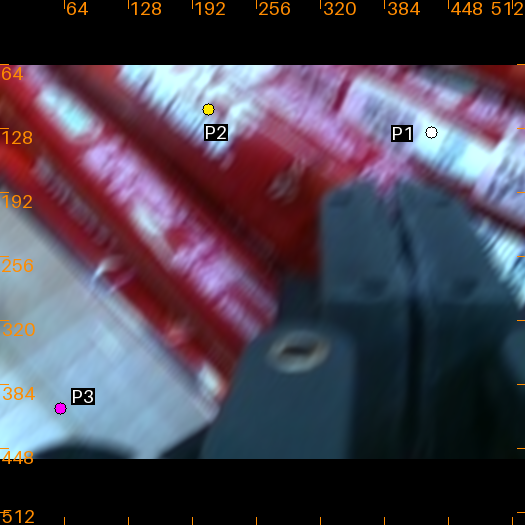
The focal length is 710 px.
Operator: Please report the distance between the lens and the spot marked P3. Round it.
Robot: Estimated at 19cm.
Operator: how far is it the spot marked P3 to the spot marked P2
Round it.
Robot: The distance is about 10cm.
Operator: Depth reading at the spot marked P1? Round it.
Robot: 13cm.
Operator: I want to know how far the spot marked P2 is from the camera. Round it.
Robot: Maybe 12cm.
